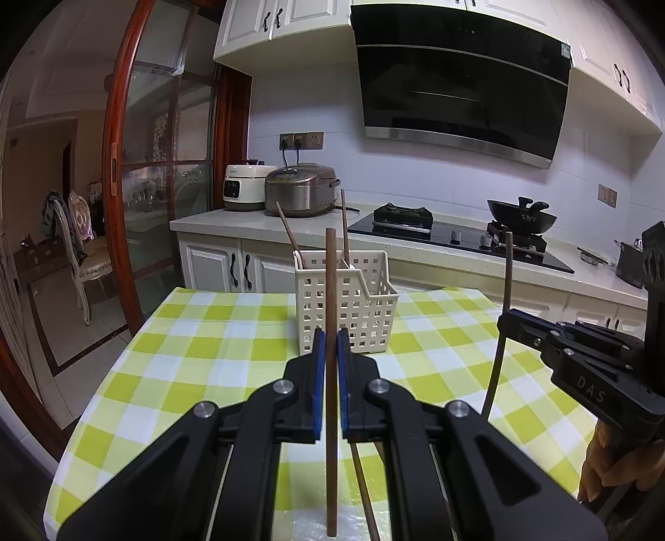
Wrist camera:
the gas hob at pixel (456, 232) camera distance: 27.7 inches
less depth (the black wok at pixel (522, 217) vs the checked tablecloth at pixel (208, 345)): The checked tablecloth
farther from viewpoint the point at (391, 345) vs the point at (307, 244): The point at (307, 244)
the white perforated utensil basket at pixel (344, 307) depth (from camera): 13.8 inches
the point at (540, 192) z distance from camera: 35.9 inches
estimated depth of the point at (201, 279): 40.1 inches
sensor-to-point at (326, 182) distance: 39.8 inches
